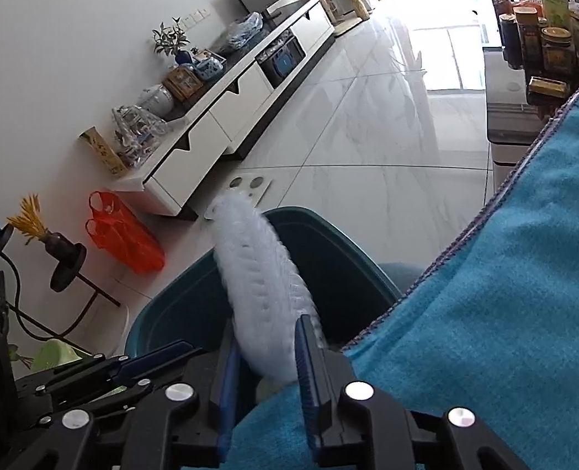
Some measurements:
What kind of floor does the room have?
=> Shiny, light-coloured tiles
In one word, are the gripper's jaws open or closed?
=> Open
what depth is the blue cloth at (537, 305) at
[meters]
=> 0.09
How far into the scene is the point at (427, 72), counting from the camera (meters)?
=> 1.56
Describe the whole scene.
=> A black gripper reaches over a teal container, with a blurry pale grey object in front of it and a large blue cloth spread on the right. Behind them is a shiny tiled floor with a low white cabinet along the wall, topped with a plant and various items. A red plastic bag sits near the wall on the left, and jars stand on a rack at the upper right.
